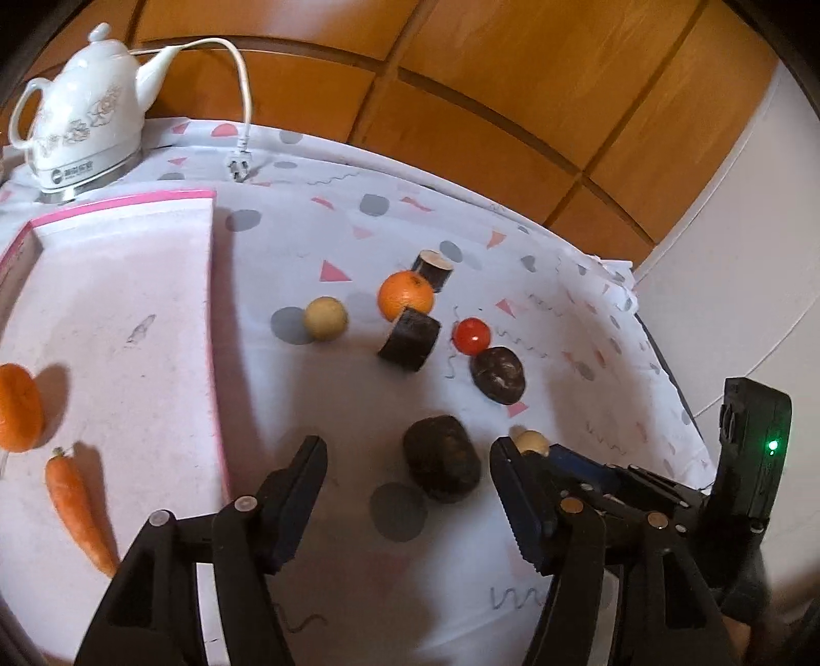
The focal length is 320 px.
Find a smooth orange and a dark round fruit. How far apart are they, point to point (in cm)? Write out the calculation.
Smooth orange: pixel (405, 287), depth ≈ 20.6 cm
Dark round fruit: pixel (496, 371), depth ≈ 21.1 cm
Offset across the image ≈ 8.4 cm
Depth offset = 21.1 − 20.6 = 0.5 cm
Total distance = √(offset across the image² + depth offset²) = √(8.4² + 0.5²) = 8.4 cm
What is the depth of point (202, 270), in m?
0.170
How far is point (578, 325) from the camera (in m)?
0.390
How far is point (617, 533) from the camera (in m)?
0.064
